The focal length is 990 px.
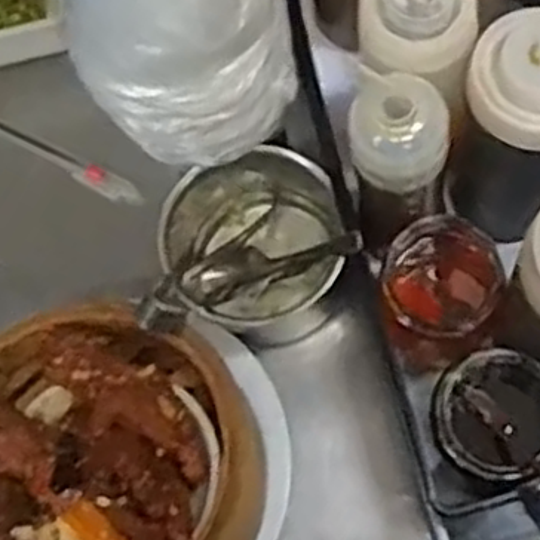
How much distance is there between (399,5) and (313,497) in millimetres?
283

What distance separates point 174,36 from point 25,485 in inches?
9.55

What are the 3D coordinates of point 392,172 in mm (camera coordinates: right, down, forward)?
(59, -47, 470)

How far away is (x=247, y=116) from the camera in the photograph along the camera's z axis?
49.5 cm

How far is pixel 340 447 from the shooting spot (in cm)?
58.0

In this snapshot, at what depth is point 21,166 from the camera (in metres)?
0.65

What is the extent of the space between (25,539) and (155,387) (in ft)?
0.29

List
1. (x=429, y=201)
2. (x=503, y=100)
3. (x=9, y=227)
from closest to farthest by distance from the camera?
1. (x=503, y=100)
2. (x=429, y=201)
3. (x=9, y=227)

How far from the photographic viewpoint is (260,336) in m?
0.59

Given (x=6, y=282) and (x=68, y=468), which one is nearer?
(x=68, y=468)

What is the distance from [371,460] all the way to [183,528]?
0.14m

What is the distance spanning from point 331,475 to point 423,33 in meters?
0.26

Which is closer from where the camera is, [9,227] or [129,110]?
[129,110]

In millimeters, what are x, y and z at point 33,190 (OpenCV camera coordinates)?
(-151, -52, 652)

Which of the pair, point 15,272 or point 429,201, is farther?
point 15,272

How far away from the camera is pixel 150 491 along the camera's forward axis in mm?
480

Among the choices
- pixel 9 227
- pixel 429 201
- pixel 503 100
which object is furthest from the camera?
pixel 9 227

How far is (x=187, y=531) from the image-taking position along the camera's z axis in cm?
47.9

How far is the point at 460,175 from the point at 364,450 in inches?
6.65

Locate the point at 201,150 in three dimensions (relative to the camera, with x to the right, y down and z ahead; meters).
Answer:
(-0.035, -0.061, 0.509)

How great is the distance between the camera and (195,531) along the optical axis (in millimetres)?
486

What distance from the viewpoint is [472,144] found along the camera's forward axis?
0.57 m

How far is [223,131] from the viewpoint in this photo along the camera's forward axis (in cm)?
49.6
